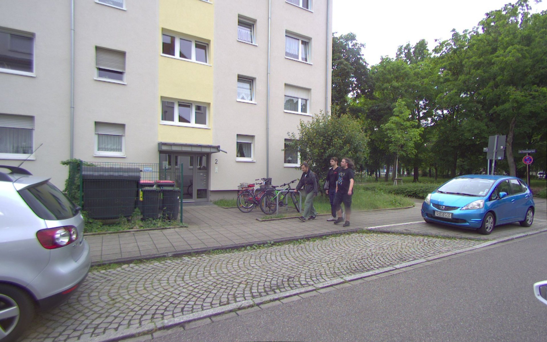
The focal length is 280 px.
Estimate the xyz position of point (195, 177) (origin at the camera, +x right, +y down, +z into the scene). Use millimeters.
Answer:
(-3629, 213, 12708)

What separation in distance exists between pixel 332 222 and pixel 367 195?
415 centimetres

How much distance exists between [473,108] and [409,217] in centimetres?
2004

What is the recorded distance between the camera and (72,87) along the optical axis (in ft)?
33.1

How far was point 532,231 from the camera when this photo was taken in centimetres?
786

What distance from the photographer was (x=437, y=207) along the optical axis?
25.6 feet

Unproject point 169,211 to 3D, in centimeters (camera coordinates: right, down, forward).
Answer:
(-272, 95, 718)

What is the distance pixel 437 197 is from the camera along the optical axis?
8022 mm

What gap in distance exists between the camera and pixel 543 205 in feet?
45.3

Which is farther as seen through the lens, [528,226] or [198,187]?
[198,187]

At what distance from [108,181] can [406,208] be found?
1017cm

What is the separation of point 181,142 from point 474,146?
93.7 feet

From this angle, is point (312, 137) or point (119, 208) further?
point (312, 137)

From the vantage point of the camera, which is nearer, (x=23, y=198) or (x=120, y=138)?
(x=23, y=198)

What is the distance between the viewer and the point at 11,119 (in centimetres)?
942

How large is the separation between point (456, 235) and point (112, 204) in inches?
335

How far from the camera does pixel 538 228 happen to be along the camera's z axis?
829 centimetres

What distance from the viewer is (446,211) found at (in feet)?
25.1

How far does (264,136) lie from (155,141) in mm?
5116

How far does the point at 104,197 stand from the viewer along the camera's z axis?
6.56 meters

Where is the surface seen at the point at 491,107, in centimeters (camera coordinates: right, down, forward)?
(1700, -500, 2208)

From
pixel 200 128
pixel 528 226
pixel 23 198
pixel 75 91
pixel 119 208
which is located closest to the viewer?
pixel 23 198

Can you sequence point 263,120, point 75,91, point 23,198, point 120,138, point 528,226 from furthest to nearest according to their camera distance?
point 263,120 → point 120,138 → point 75,91 → point 528,226 → point 23,198
